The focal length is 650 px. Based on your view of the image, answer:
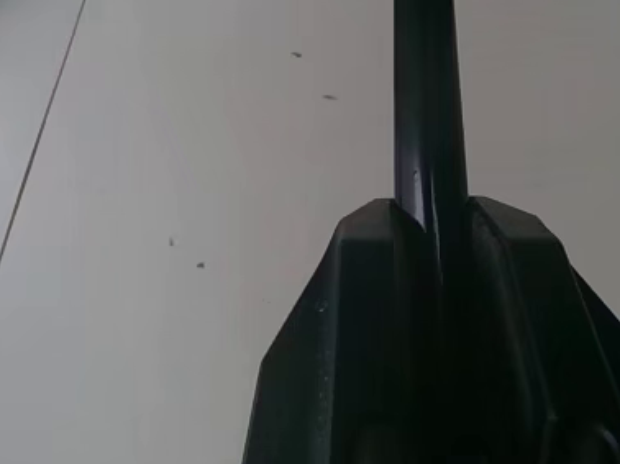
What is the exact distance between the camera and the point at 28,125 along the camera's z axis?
12.46 inches

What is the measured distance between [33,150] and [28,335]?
0.314 feet

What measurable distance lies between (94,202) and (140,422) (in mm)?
98

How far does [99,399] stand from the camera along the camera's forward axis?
0.223 meters

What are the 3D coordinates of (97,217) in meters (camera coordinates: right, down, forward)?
(-0.083, -0.006, 0.264)

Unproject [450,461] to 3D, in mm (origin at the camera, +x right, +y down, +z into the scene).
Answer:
(16, 26, 76)

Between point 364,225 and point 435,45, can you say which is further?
point 435,45

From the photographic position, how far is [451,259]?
3.41 inches

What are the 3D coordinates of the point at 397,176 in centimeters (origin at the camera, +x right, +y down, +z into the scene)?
(1.4, -0.9, 9.9)

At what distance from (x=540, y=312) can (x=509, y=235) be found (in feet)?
0.040

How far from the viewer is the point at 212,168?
24.5 cm

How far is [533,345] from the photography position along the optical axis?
0.204 feet

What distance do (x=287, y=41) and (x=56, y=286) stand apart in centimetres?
13.0

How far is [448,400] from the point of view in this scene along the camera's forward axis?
0.077 m

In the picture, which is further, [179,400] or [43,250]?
[43,250]

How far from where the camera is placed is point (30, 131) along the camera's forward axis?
0.314 m

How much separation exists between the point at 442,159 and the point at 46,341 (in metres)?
0.196

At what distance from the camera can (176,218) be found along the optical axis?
9.54 inches

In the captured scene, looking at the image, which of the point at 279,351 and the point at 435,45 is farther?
the point at 435,45

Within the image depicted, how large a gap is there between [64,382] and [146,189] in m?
0.075

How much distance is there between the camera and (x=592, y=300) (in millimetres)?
69

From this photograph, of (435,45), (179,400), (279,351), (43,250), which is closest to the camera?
(279,351)

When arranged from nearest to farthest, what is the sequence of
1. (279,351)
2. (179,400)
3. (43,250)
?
(279,351) → (179,400) → (43,250)
